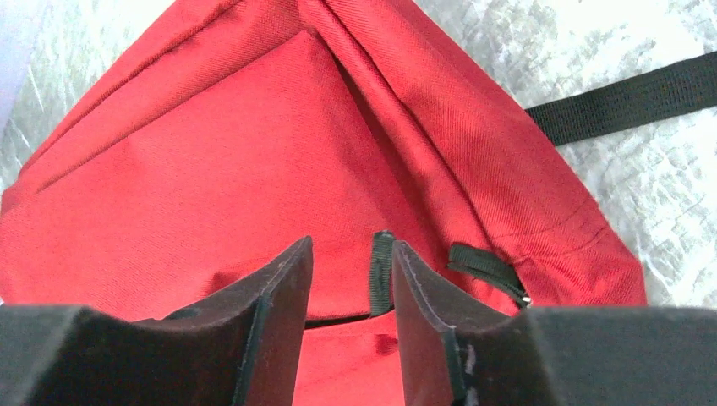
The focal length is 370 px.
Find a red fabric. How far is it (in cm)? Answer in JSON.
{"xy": [290, 118], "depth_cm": 19.3}
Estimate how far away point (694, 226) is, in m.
0.178
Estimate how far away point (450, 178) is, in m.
0.197
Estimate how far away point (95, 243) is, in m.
0.207
